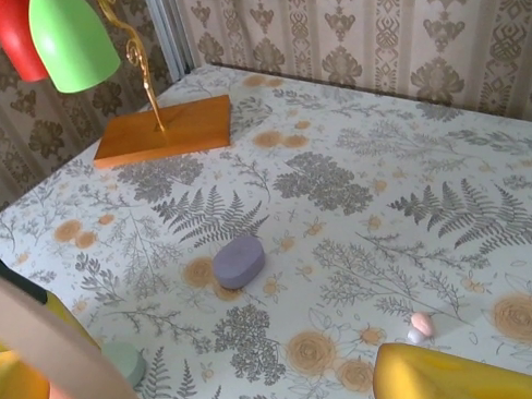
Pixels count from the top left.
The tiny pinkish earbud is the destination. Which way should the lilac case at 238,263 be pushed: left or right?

right

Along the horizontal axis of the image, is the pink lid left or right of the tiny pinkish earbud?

left

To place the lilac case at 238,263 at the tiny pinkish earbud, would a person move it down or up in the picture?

down

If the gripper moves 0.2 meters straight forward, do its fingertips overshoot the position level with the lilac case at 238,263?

no

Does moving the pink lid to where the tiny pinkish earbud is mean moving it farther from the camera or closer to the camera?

farther

